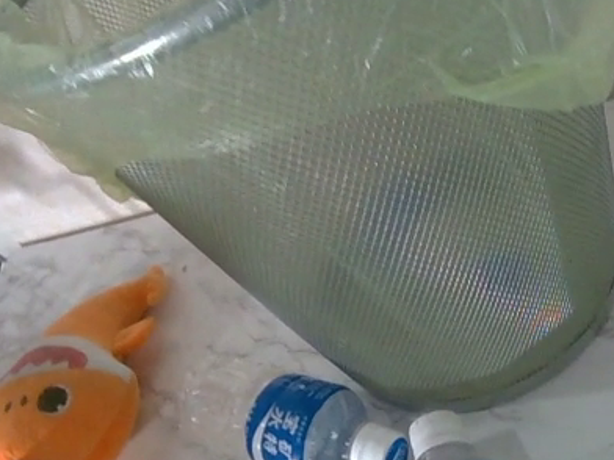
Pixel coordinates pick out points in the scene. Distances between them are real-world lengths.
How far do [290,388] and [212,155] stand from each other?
0.19m

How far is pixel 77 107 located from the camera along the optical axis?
20.3 centimetres

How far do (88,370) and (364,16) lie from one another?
37.6 centimetres

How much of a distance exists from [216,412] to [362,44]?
1.113 feet

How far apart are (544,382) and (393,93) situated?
0.23 metres

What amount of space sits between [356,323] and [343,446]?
0.281 feet

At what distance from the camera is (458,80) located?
0.20 meters

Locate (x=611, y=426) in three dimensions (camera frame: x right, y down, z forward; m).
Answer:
(0.164, 0.105, 0.310)

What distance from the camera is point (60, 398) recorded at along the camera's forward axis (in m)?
0.44

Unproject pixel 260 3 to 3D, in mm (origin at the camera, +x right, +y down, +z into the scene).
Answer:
(-12, -58, 166)

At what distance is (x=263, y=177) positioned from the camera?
21.8 cm

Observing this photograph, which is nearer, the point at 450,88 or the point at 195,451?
the point at 450,88

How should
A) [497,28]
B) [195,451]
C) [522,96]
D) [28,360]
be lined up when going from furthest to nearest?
[28,360]
[195,451]
[522,96]
[497,28]

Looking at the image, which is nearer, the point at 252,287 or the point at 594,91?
the point at 594,91

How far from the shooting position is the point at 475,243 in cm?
25.6

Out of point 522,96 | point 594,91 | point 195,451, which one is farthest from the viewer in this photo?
point 195,451

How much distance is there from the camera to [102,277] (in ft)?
2.20

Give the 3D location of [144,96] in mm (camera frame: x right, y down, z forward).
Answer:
(-47, -39, 190)

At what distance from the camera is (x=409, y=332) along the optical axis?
0.30m

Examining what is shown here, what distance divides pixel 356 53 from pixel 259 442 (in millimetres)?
248

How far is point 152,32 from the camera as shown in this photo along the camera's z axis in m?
0.17

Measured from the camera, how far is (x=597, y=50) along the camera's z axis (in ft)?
0.71

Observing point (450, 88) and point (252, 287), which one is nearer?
point (450, 88)
